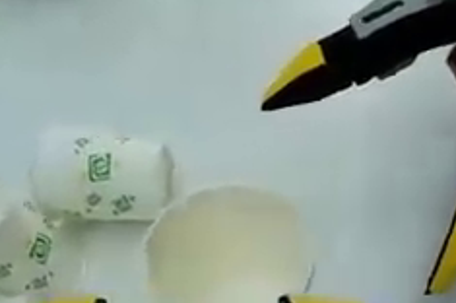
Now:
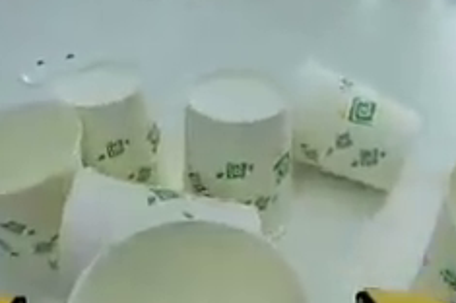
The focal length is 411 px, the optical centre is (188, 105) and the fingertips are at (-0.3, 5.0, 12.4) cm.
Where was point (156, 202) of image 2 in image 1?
out of view
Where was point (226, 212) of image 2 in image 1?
out of view
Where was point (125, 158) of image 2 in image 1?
out of view
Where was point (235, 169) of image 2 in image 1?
[1, 271]
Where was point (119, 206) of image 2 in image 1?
out of view
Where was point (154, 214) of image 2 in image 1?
out of view
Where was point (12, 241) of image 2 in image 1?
out of view
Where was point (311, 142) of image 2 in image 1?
[71, 208]
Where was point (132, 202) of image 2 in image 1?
out of view
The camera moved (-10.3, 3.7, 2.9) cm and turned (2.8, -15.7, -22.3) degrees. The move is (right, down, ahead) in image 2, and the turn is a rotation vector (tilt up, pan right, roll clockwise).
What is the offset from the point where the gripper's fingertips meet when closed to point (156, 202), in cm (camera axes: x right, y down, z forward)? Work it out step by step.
Match in image 1: out of view, so can't triangulate
Estimated depth: about 17.3 cm
Right of the camera = (x - centre x) * depth / focal length = (156 - 188) * 17.3 / 411 = -1.3 cm
Down from the camera = (y - centre y) * depth / focal length = (202 - 105) * 17.3 / 411 = 4.1 cm
Offset = (right, down, depth) - fingertips = (-1.3, 4.1, 17.3) - (-0.3, 5.0, 12.4) = (-1.0, -0.9, 4.9) cm
Would the fingertips close on that exact spot? no
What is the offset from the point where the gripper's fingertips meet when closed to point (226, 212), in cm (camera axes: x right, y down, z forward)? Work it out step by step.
Match in image 1: out of view, so can't triangulate
Estimated depth: about 17.9 cm
Right of the camera = (x - centre x) * depth / focal length = (226 - 188) * 17.9 / 411 = 1.7 cm
Down from the camera = (y - centre y) * depth / focal length = (212 - 105) * 17.9 / 411 = 4.7 cm
Offset = (right, down, depth) - fingertips = (1.7, 4.7, 17.9) - (-0.3, 5.0, 12.4) = (2.0, -0.3, 5.5) cm
Would the fingertips close on that exact spot? no
